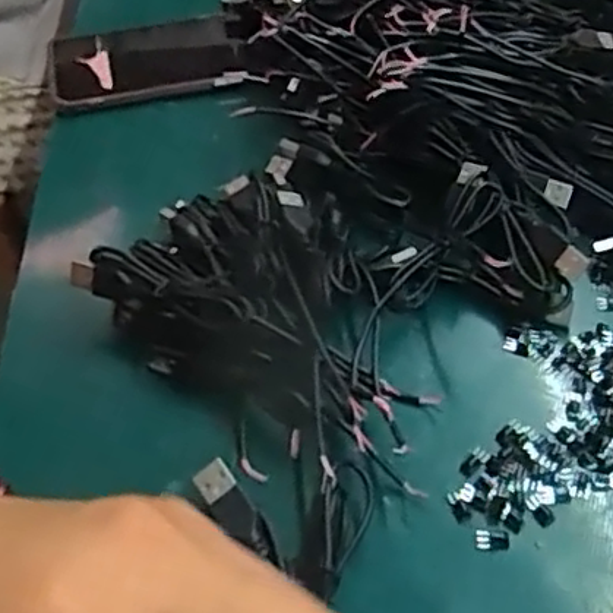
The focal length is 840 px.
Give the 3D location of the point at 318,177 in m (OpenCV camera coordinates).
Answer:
(0.006, -0.066, 0.432)

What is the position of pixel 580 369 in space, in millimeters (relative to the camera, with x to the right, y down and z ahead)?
(118, 28, 359)

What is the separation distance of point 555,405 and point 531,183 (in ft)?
0.355

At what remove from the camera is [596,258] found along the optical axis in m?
0.394

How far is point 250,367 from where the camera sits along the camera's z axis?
35.7cm

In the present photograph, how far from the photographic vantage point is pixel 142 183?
50.8 cm

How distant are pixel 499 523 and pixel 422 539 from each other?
0.030 metres

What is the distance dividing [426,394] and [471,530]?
0.207 ft

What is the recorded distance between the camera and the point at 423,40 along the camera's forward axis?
1.368 feet

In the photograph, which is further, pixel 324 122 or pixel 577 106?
pixel 324 122

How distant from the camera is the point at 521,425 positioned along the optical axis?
0.346m

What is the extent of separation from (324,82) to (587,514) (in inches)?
10.29

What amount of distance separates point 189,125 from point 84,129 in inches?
2.53

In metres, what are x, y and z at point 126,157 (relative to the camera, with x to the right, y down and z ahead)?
(-0.104, -0.088, 0.504)

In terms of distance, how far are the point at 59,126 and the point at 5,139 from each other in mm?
285

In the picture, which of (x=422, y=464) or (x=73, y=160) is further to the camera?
(x=73, y=160)

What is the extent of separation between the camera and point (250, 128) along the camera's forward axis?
479 mm

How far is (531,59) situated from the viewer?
0.416 metres

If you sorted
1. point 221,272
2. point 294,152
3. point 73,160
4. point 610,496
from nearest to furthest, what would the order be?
point 610,496 < point 221,272 < point 294,152 < point 73,160

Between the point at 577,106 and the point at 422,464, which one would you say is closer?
the point at 422,464

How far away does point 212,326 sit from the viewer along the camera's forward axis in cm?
36.1

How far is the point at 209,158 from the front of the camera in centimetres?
49.1

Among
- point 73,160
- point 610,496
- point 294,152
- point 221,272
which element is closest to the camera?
point 610,496
